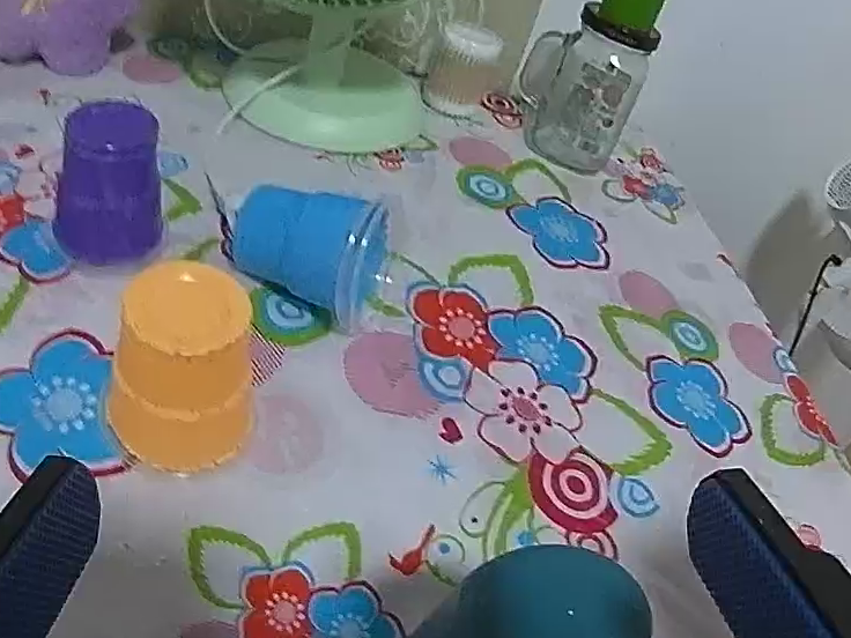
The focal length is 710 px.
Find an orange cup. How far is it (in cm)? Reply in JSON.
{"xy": [182, 366], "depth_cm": 26.3}
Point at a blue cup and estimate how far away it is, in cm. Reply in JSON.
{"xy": [309, 251], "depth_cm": 37.3}
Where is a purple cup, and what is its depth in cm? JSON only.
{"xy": [110, 184], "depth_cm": 35.8}
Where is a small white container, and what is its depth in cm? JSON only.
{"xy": [463, 66], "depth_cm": 62.2}
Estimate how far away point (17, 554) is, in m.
0.083
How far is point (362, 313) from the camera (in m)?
0.417
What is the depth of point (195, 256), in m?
0.418
